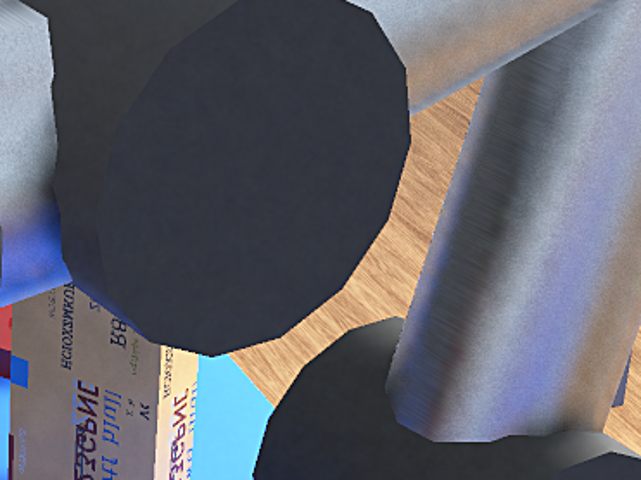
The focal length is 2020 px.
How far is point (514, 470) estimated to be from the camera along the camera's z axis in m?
0.73

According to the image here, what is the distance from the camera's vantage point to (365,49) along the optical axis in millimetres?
563

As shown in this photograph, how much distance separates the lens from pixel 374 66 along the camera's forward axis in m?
0.57

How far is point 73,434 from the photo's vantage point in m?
1.02

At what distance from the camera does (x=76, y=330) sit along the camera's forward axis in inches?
39.14

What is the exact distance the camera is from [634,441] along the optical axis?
2431 millimetres

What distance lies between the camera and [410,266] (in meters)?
2.81
